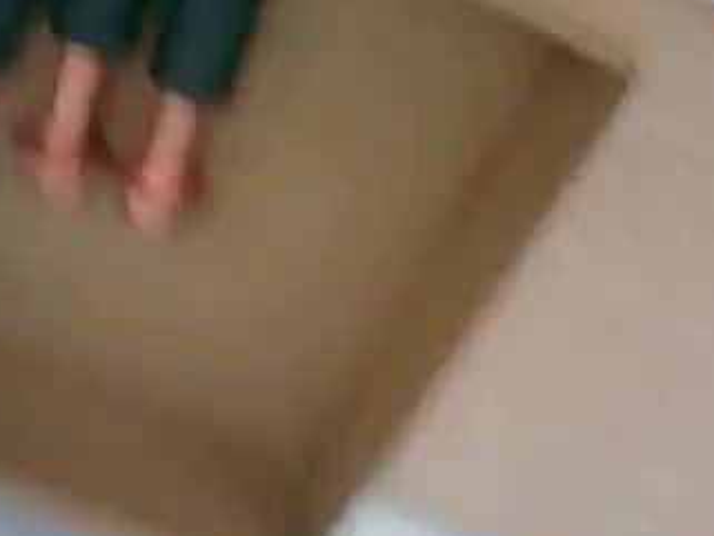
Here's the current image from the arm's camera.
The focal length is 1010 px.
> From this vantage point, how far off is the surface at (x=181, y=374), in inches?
13 inches
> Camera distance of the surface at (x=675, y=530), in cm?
36 centimetres
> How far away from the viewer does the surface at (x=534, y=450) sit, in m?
0.35 metres
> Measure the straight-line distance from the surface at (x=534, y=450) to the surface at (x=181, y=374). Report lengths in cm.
12 centimetres
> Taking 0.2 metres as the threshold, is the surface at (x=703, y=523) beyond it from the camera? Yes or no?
Yes
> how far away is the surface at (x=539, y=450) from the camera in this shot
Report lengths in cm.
35 centimetres
